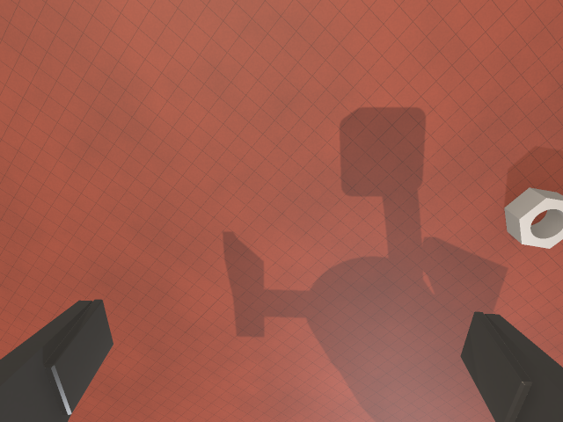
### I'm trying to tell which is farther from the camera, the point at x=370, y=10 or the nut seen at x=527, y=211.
The nut seen at x=527, y=211

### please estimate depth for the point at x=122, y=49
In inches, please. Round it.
About 6 in

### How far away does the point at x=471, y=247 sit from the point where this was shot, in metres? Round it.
About 0.19 m

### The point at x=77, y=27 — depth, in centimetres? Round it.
About 15 cm

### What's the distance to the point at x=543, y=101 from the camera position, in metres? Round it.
About 0.16 m

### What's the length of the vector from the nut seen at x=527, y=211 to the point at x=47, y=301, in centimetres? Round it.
About 27 cm

